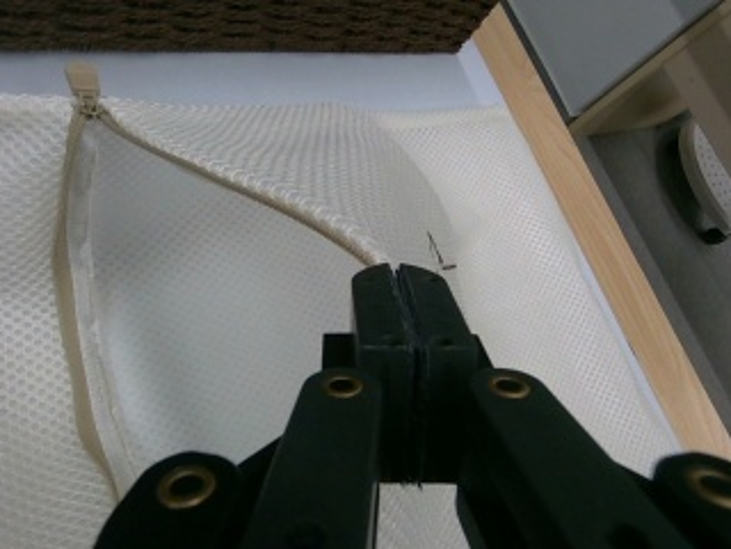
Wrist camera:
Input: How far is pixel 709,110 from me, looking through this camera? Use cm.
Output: 119.3 cm
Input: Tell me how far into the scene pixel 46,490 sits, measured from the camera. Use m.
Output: 0.177 m
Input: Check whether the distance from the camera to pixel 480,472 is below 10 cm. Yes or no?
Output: Yes
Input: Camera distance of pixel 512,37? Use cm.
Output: 46.4 cm
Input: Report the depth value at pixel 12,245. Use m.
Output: 0.195 m
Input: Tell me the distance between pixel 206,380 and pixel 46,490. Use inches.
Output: 2.7 in
